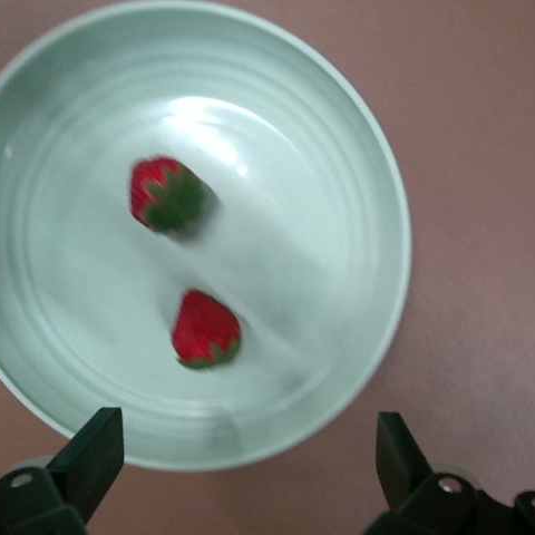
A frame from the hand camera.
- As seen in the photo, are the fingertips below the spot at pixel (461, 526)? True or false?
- False.
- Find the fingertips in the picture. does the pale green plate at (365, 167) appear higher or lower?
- Higher.
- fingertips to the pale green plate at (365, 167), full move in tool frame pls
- Right 1.9 in, up 4.1 in and forward 1.1 in.
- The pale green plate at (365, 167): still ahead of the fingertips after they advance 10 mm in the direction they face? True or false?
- True.
